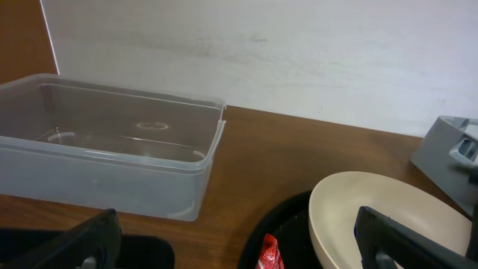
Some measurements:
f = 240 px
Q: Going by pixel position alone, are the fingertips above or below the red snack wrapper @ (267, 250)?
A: above
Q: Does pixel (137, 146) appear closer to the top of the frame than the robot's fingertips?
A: yes
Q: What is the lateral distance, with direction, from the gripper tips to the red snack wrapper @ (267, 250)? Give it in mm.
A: right: 29 millimetres
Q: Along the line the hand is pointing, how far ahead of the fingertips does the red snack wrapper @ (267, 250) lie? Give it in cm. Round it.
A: 10 centimetres
